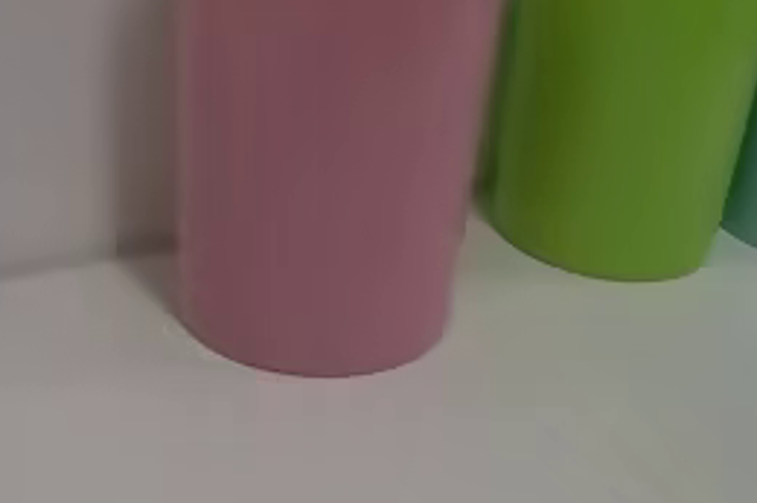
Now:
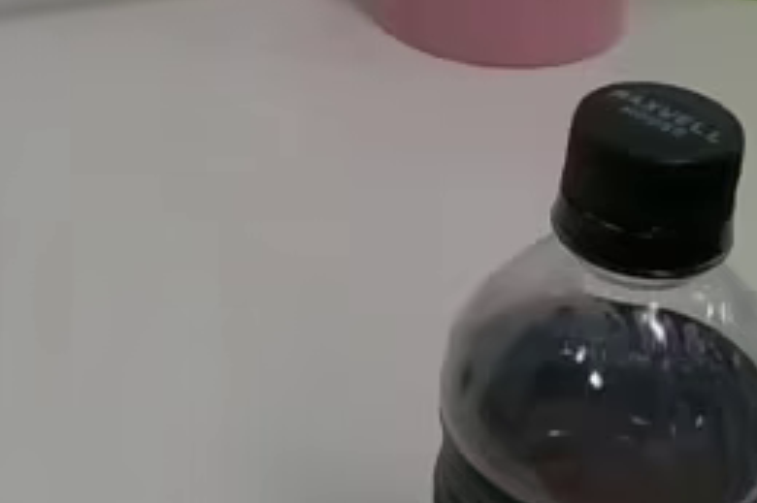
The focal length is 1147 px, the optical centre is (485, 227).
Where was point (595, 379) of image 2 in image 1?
out of view
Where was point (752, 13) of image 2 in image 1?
[583, 293]
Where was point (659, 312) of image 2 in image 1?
out of view
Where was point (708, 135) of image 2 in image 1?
out of view
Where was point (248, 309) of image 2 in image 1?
out of view
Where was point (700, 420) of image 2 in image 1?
out of view
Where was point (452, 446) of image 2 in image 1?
out of view
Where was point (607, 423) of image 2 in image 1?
out of view
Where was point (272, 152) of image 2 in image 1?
out of view
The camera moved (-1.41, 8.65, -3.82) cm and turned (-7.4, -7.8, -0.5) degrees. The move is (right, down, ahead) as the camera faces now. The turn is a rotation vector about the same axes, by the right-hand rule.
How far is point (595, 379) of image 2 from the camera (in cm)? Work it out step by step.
Same point in image 1: out of view, so can't triangulate
Depth ≈ 20.2 cm
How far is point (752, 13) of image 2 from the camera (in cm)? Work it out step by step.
Same point in image 1: (583, 293)
Lens distortion: small
With the camera's turn undone = (583, 293) rotated by (7.4, 7.8, 0.5) degrees = (744, 146)
Parallax in y = 146 − 13 = 133 px
Pixels from centre = 146 − 227 = -81 px
Depth = (focal length × move down − pixels from centre × move ahead) ÷ parallax = (1147 × 8.65 − (-81) × (-3.82)) ÷ 133 = (9921.55 − 309.42) ÷ 133 = 9612.13 ÷ 133 = 72.3 cm
